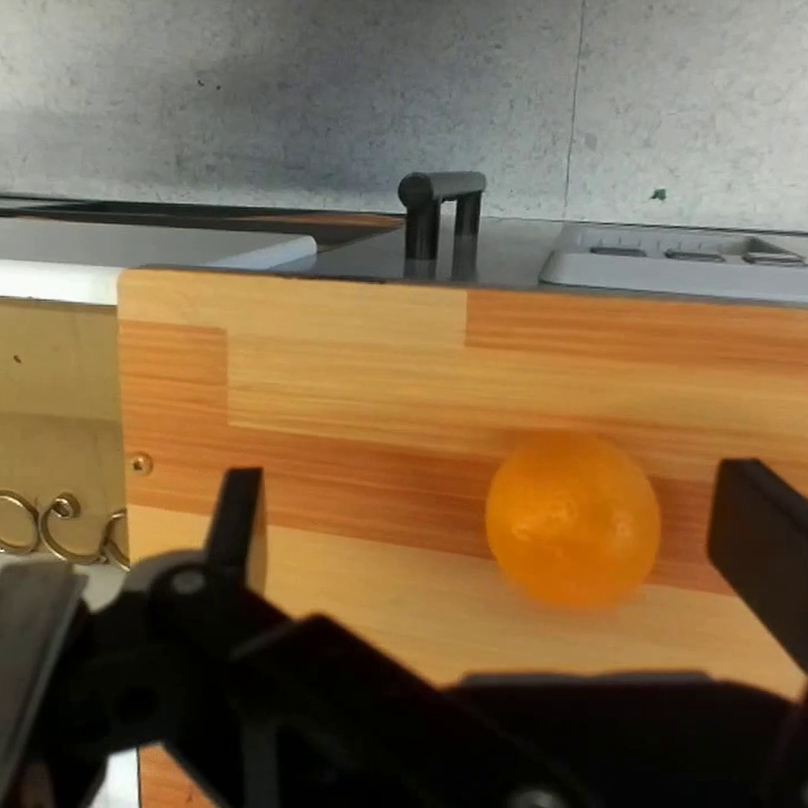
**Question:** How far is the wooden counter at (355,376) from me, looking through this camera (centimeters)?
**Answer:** 23.4 centimeters.

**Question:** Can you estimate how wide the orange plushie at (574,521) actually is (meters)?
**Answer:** 0.046 meters.

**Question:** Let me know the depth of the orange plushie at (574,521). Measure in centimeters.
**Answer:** 20.8 centimeters.

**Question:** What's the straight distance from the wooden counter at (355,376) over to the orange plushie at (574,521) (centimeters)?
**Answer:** 7.1 centimeters.

